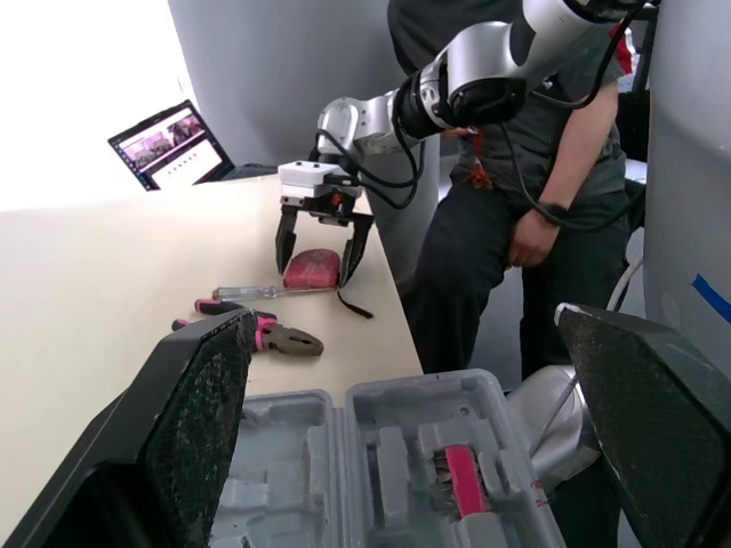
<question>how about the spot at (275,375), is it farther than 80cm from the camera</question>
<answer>no</answer>
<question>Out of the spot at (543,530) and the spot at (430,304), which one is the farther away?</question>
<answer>Farther: the spot at (430,304)</answer>
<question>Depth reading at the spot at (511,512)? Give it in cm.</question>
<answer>Around 27.1cm.</answer>
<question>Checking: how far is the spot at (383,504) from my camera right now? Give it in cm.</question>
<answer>It's roughly 27.9cm from the lens.</answer>
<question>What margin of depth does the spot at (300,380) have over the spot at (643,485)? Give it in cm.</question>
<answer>It's 30.5cm farther away.</answer>
